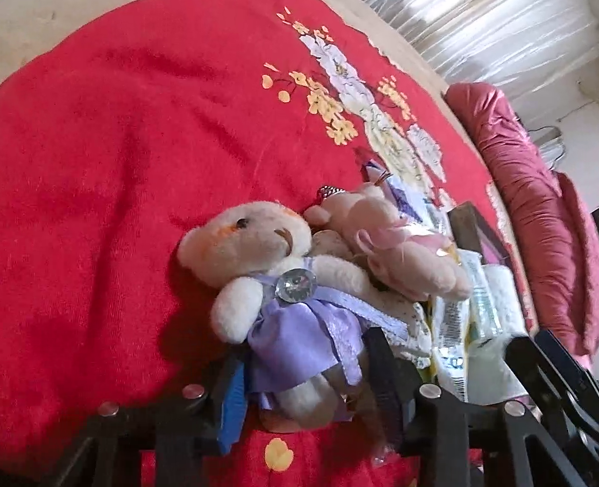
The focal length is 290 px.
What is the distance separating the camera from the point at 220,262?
0.109m

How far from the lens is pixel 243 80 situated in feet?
0.663

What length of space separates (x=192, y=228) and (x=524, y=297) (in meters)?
0.743

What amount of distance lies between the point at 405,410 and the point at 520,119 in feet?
12.797

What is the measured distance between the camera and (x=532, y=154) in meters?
0.922

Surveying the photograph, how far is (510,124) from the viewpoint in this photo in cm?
92.8

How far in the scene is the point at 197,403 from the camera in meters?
0.069

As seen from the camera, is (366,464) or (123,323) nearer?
(123,323)

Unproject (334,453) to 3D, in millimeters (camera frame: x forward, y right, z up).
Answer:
(132, 18, -116)

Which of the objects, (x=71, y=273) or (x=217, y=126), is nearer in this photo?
(x=71, y=273)

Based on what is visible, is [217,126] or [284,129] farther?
[284,129]

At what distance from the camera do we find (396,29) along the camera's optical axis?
209.7cm

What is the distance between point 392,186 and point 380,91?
30.7 cm

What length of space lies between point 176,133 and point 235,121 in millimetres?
47

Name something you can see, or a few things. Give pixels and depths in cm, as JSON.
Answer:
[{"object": "purple dress", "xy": [269, 288], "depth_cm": 10.5}, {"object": "pink plush toy", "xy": [393, 241], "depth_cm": 12.0}, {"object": "red flowered blanket", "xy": [101, 140], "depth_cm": 11.3}]

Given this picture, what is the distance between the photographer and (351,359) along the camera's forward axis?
0.094 meters

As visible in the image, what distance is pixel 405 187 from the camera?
9.46 inches

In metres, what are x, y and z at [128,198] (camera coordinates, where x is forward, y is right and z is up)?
(0.114, -0.076, 0.021)
